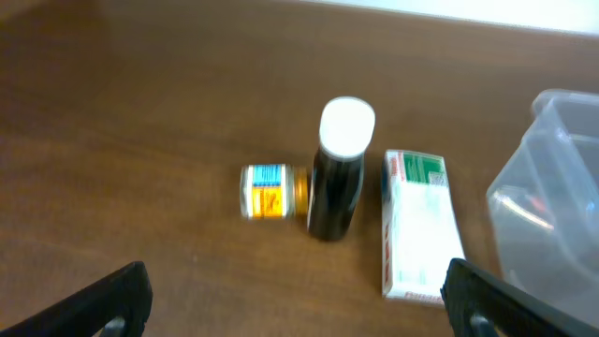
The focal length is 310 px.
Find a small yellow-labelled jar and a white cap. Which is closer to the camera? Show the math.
Small yellow-labelled jar: pixel (273, 197), depth ≈ 22.6 cm
White cap: pixel (348, 113), depth ≈ 17.1 cm
Compare the depths: 17.1 < 22.6
Closer: white cap
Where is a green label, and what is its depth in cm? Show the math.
Position in the image: (425, 167)
Opposite edges: (405, 167), (445, 171)
Span in the image = √((445 - 405)² + (171 - 167)²) = 40 px
Physical span ≈ 3.4 cm
Depth = focal length × physical span / span in the image = 310 × 3.4 / 40 = 26.4 cm
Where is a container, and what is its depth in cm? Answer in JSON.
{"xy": [541, 193], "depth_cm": 20.3}
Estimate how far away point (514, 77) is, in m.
0.41
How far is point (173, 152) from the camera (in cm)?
29.5
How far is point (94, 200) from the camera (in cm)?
25.5
